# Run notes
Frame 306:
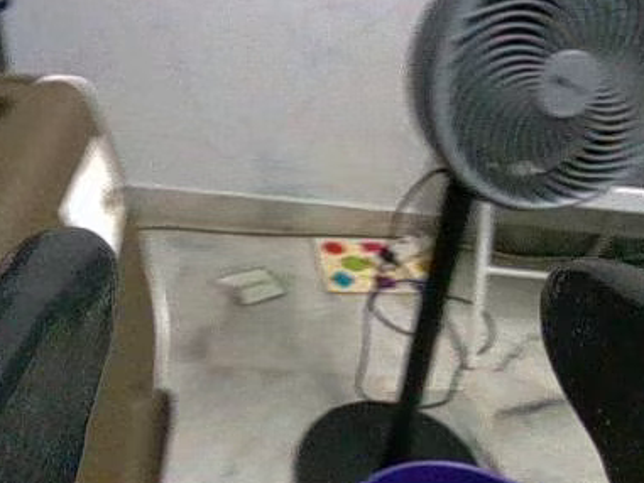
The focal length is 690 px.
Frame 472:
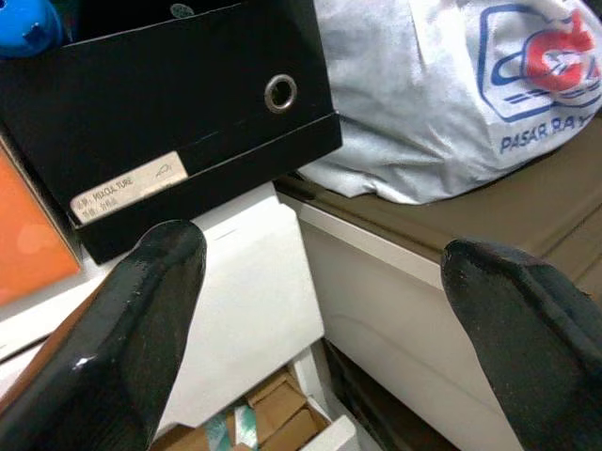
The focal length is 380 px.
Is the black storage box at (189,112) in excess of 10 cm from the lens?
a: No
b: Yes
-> b: Yes
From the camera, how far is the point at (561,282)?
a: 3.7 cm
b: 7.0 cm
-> b: 7.0 cm
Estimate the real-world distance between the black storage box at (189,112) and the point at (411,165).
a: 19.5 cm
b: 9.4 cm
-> a: 19.5 cm
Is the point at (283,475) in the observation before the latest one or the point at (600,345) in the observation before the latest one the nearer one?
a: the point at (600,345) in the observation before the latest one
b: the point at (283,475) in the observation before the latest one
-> a: the point at (600,345) in the observation before the latest one
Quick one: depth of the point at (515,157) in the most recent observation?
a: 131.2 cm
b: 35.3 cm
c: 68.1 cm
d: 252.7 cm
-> b: 35.3 cm
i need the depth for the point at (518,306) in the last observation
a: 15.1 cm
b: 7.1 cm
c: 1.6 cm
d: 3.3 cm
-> b: 7.1 cm
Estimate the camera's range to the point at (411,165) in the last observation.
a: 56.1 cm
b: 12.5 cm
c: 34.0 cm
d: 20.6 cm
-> c: 34.0 cm
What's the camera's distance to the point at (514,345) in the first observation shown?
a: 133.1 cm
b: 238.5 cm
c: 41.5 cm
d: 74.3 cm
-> a: 133.1 cm
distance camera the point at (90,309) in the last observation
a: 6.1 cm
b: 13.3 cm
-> a: 6.1 cm
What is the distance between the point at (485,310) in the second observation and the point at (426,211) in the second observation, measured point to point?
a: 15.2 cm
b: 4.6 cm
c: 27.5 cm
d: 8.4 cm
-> c: 27.5 cm
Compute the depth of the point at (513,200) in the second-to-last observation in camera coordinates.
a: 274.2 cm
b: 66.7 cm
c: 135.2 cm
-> b: 66.7 cm
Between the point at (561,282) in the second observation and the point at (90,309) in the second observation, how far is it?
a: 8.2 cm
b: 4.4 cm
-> a: 8.2 cm
